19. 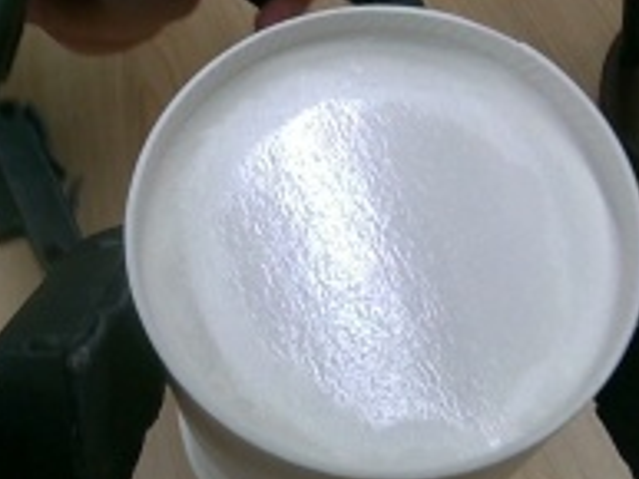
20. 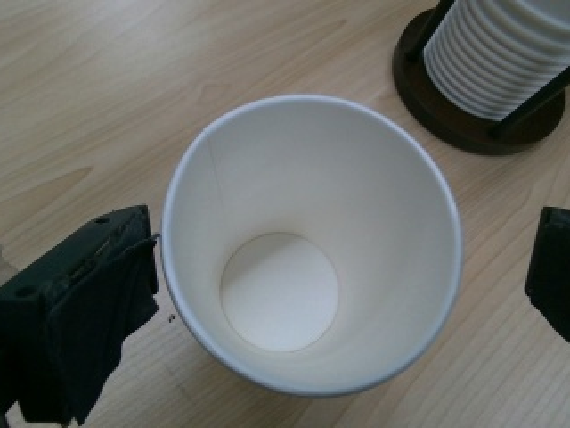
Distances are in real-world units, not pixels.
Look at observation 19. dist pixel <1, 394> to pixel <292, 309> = 3.0 cm
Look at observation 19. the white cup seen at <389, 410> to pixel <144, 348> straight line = 2.9 cm
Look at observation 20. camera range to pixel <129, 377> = 15.8 cm
